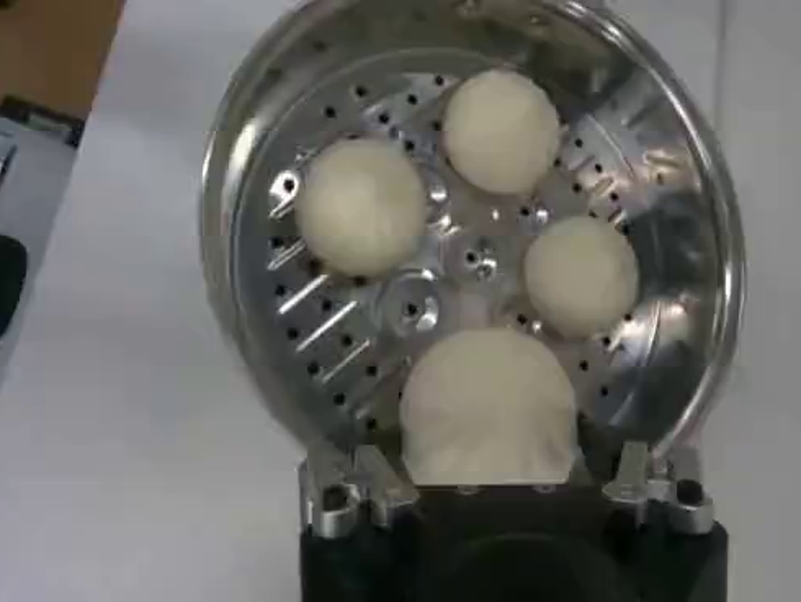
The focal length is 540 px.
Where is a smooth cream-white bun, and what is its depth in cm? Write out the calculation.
Pixel: (360, 202)
Endpoints: (360, 139), (360, 275)
Size in the image = 275 - 139 = 136 px
Physical size ≈ 7.4 cm
Depth = focal length × physical size / size in the image = 540 × 7.4 / 136 = 29.4 cm
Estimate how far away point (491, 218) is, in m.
0.35
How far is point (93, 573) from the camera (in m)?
0.38
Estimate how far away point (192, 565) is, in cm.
39.7
